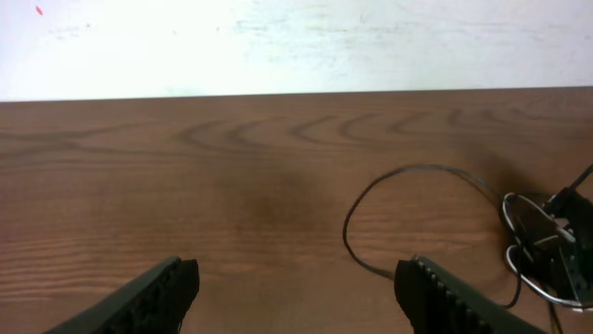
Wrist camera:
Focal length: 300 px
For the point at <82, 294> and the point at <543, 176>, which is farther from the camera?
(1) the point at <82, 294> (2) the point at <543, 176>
(2) the point at <543, 176>

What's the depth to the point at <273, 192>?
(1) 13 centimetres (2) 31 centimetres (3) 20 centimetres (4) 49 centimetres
(4) 49 centimetres

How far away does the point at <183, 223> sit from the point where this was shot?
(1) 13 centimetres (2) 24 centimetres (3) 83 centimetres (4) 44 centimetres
(4) 44 centimetres

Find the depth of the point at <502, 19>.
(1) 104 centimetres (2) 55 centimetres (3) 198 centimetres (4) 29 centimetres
(2) 55 centimetres

